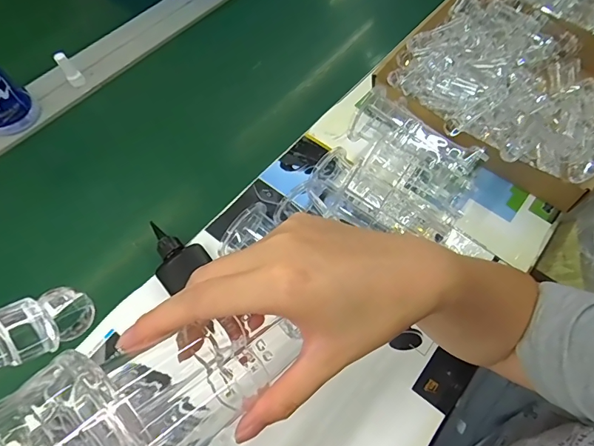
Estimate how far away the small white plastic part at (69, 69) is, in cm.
59.5
